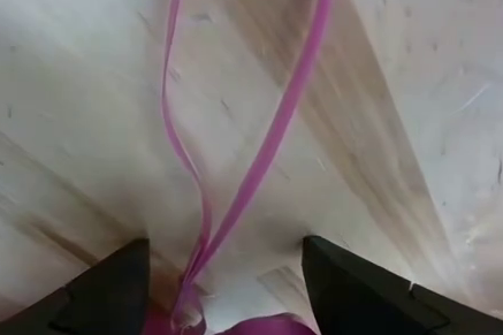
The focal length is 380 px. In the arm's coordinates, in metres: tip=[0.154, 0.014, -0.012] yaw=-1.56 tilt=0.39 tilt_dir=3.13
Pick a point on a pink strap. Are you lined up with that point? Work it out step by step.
Pink strap: pixel (210, 242)
Where the gripper would land: (235, 250)
Offset right in the image ≈ -0.007 m
Offset up in the image ≈ 0.004 m
Image right, in the arm's axes = (cos(yaw), sin(yaw)) = (cos(-1.56), sin(-1.56)) = (0.011, -1.000)
Image up, in the arm's axes = (-sin(yaw), cos(yaw)) = (1.000, 0.011)
Move = offset right * image right + offset up * image up = -0.007 * (0.011, -1.000) + 0.004 * (1.000, 0.011) = (0.004, 0.007) m
Target = tip + move = (0.154, 0.014) + (0.004, 0.007) = (0.158, 0.021) m
Distance to move = sqrt(0.004^2 + 0.007^2) = 0.008 m
Lined up (within 0.02 m)? 0.008 < 0.02, so yes
